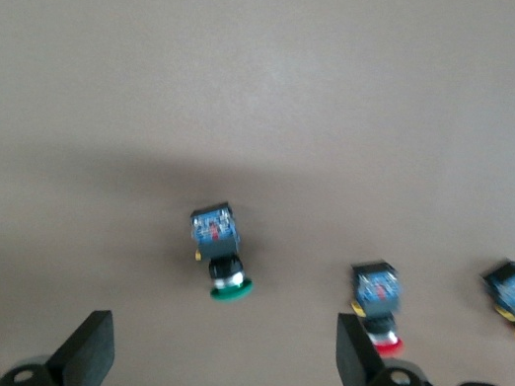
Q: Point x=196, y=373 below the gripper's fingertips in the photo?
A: Yes.
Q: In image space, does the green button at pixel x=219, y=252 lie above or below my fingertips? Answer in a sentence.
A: The green button at pixel x=219, y=252 appears above the fingertips in the photo.
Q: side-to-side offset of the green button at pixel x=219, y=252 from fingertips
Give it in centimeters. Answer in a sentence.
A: The side offset from the fingertips to the green button at pixel x=219, y=252 works out to 1.7 cm to the left.
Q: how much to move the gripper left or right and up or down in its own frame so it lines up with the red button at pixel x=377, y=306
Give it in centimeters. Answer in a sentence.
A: Aligning the claw with the red button at pixel x=377, y=306 in gripper coordinates takes 12.1 cm to the right and 6.8 cm down.
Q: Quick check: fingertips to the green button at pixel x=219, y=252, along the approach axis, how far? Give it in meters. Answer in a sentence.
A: Moving straight along its axis, the tool tip reaches the level of the green button at pixel x=219, y=252 after 0.157 m.
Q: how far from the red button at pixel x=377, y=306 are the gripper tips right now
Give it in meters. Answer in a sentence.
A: The Euclidean distance from the gripper fingertips to the red button at pixel x=377, y=306 is 0.216 m.
